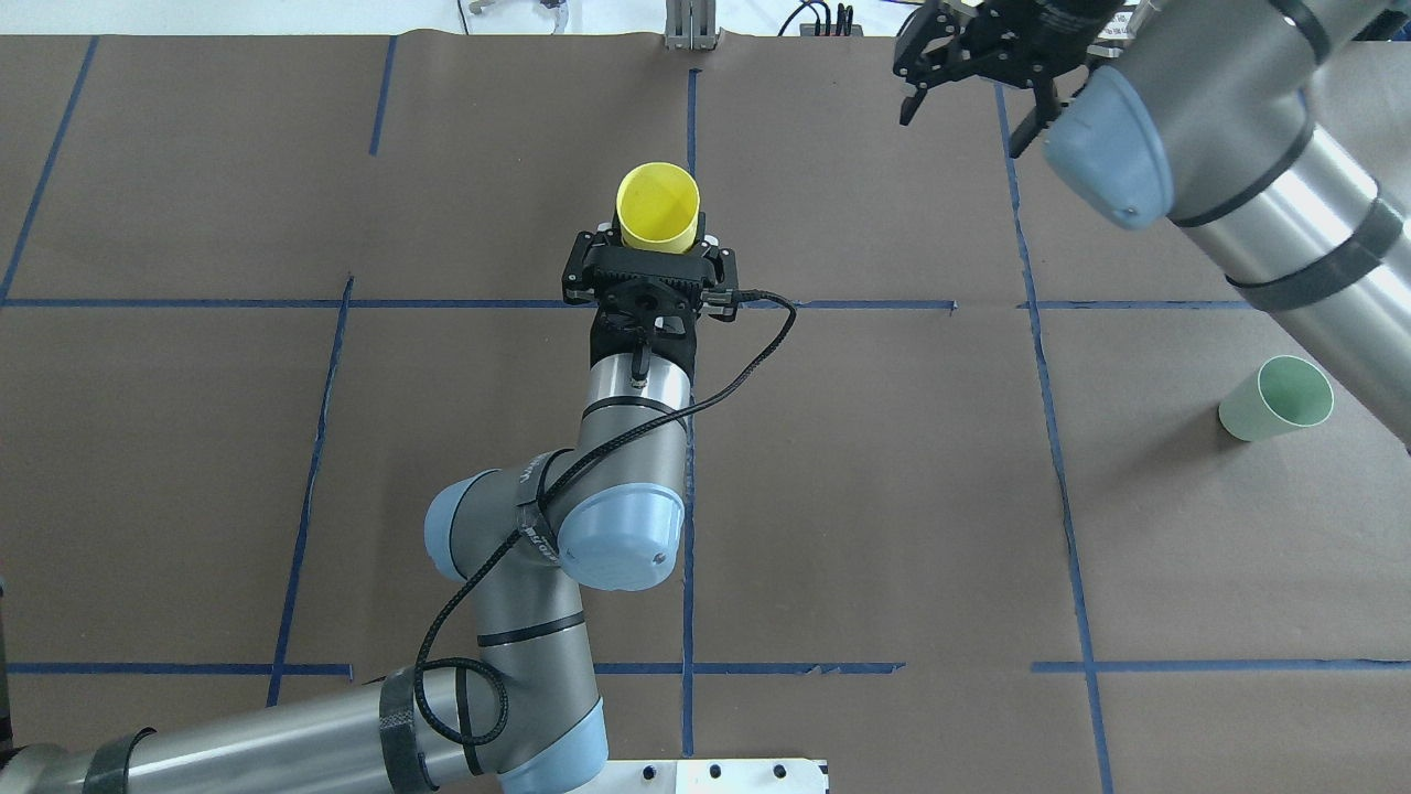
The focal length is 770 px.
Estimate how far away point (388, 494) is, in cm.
81.7
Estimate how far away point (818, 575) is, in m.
0.790
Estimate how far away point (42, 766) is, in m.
0.474
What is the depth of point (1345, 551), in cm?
80.2
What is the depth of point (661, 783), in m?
0.708
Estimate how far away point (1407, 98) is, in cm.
101.7
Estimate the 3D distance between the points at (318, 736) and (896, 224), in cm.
78.2
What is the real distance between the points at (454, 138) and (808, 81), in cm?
46.5
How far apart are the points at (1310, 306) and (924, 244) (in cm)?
55.4
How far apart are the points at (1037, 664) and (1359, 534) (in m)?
0.386
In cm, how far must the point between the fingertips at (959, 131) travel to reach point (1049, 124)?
6.6
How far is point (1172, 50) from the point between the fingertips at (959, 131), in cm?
24.6
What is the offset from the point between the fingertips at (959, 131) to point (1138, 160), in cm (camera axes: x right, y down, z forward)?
1.1, 9.3, -23.0
